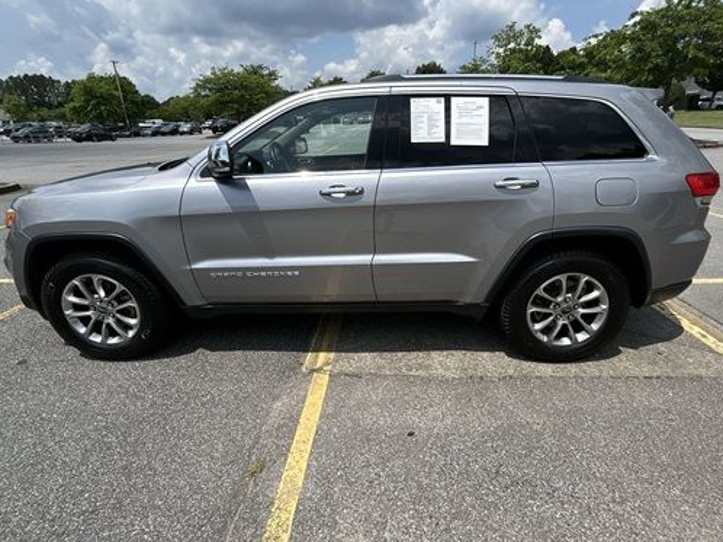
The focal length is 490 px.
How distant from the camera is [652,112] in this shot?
309 cm

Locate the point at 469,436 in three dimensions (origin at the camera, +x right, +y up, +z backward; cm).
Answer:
(57, -87, -259)

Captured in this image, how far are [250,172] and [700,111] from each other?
65482mm

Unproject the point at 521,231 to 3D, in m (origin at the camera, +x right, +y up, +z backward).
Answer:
(0.99, 0.24, -2.98)

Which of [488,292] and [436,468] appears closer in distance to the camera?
[436,468]

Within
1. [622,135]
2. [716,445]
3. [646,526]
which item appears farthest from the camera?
[622,135]

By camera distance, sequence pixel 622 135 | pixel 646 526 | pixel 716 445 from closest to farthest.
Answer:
1. pixel 646 526
2. pixel 716 445
3. pixel 622 135

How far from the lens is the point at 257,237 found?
3081 millimetres

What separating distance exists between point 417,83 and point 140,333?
2486 millimetres

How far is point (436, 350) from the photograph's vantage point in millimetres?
3470

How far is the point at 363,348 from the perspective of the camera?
3.54 meters

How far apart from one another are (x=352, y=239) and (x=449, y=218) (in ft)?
2.01

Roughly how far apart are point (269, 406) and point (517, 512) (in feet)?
4.81

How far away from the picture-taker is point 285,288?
10.5 ft

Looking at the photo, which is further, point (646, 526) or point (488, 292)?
point (488, 292)

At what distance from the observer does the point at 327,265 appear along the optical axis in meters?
3.10

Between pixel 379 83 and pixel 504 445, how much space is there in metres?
2.28

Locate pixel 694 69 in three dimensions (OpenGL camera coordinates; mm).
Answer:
(12429, 7533, -17829)

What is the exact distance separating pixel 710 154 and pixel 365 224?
1791cm

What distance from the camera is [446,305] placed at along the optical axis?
10.6ft

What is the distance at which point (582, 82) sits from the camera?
317 centimetres

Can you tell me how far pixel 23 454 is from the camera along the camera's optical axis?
8.44 feet
